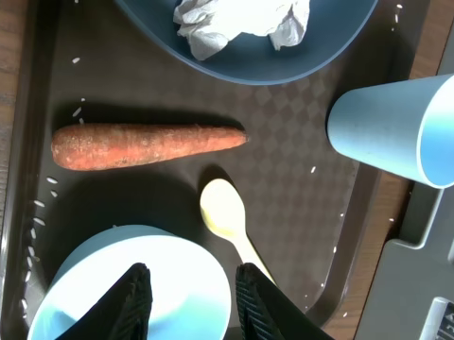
For this frame, decide whether the end effector is aligned with the light blue bowl at pixel column 248, row 64 to within 44mm. Write 1 for yes and 0 for no. 0
State the distance between the gripper fingertips and the light blue plastic cup at pixel column 408, row 126. No need to be exact. 177mm
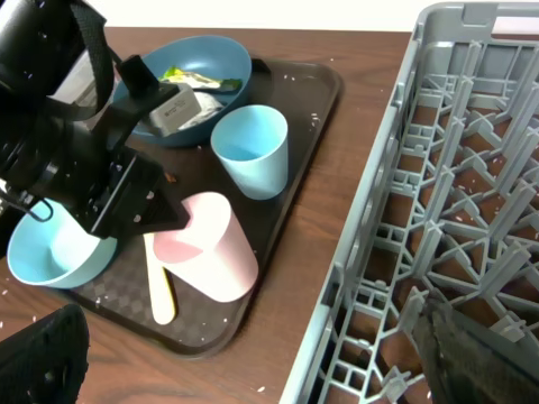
For this frame, decide whether the end effector is aligned with the pink-white cup at pixel column 229, row 267 to within 50mm. Write 1 for yes and 0 for no. 0
